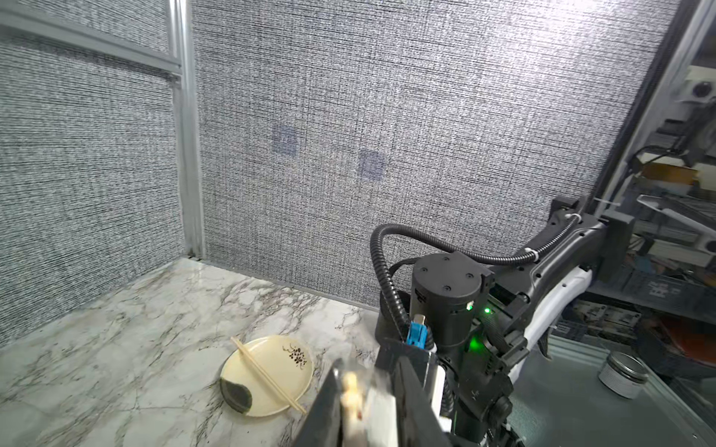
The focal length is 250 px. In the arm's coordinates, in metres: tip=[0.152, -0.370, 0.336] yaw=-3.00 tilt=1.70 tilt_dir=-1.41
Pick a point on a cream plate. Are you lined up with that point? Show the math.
Cream plate: pixel (272, 356)
Where the gripper would land, going straight down: below the image
Gap right in the image ≈ -0.125 m
Gap up in the image ≈ 0.296 m
Image right, in the arm's axes = (cos(yaw), sin(yaw)) = (cos(-3.00), sin(-3.00)) = (-0.990, -0.141)
Image up, in the arm's axes = (-sin(yaw), cos(yaw)) = (0.141, -0.990)
Move = gap right × image right + gap up × image up = -0.125 × (-0.990, -0.141) + 0.296 × (0.141, -0.990) = (0.165, -0.275) m
Target = tip + move = (0.152, -0.370) + (0.165, -0.275) = (0.317, -0.645) m
Length of the move = √(0.165² + (-0.275)²) = 0.321 m
Lined up (within 0.02 m)? 0.321 ≥ 0.02, so no
